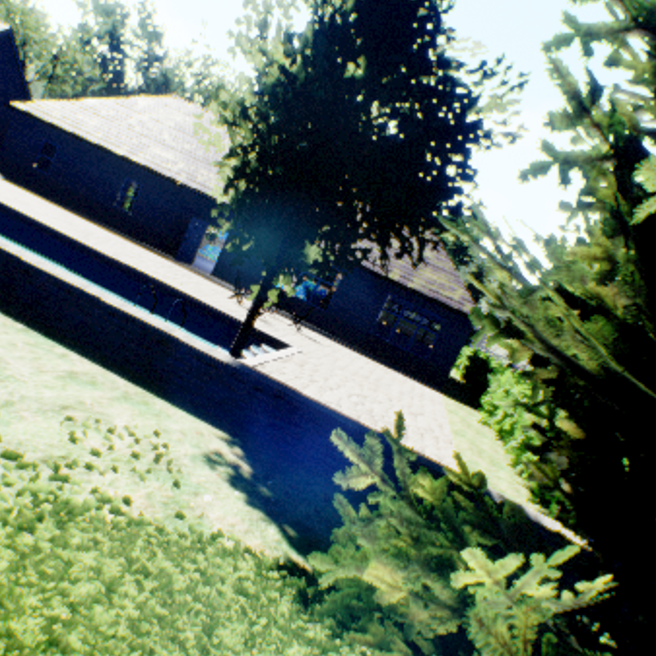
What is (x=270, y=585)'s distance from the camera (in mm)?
5013

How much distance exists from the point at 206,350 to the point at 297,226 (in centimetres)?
239

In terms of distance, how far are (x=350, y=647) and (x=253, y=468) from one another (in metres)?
3.10

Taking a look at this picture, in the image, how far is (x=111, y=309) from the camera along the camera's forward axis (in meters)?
9.10

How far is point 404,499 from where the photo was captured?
9.21 ft

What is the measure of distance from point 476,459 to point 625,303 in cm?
1236

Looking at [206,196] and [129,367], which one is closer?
[129,367]

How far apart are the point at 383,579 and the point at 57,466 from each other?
11.7ft

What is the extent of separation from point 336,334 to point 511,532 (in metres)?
25.9

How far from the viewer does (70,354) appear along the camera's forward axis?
27.9ft

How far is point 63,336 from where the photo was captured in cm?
912

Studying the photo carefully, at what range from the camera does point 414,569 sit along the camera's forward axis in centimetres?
276

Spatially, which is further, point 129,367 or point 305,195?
point 305,195

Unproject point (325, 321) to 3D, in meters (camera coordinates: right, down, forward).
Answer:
(-0.23, -0.30, 28.93)

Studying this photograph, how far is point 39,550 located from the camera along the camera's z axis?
3988mm

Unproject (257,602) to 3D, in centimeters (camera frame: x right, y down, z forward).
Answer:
(-55, 210, 467)

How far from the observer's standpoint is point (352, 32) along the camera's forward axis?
32.5 feet

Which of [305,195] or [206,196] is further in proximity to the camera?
[206,196]

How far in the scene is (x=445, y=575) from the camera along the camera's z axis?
8.96 feet

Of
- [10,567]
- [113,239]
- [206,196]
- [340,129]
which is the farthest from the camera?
[206,196]

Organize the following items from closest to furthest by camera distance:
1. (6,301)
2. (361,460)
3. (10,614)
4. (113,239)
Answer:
(361,460)
(10,614)
(6,301)
(113,239)

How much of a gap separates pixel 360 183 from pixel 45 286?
5002mm

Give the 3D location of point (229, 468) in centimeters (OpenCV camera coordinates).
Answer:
(-117, 166, 720)
